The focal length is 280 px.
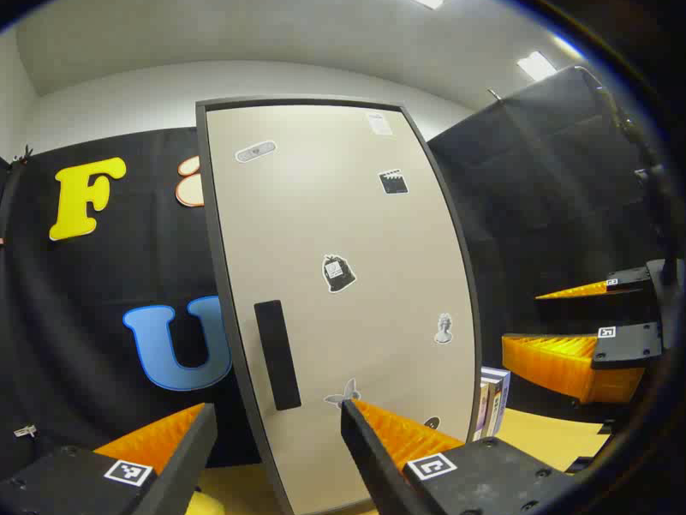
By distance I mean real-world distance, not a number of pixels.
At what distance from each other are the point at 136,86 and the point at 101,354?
133.1 cm

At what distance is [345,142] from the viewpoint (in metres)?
0.41

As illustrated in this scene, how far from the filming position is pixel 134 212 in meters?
0.65

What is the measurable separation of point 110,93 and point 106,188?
2.309ft

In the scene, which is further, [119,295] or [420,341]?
[119,295]

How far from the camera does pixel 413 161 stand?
44.2cm

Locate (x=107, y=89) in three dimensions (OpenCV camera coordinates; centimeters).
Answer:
(-101.7, -98.3, 70.2)

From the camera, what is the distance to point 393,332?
1.219 ft

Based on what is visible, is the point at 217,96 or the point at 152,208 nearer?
the point at 152,208

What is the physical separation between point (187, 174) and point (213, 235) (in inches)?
25.07

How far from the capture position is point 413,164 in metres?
0.44

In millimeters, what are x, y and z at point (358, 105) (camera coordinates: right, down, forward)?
(49, -321, 448)

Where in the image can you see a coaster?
[202,513]

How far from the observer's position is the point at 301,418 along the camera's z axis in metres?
0.31

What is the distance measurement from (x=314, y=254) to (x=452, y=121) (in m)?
2.21

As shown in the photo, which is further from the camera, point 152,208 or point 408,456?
point 152,208

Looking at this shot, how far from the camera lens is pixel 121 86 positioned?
2.431 ft

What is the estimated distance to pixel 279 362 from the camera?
0.31 m
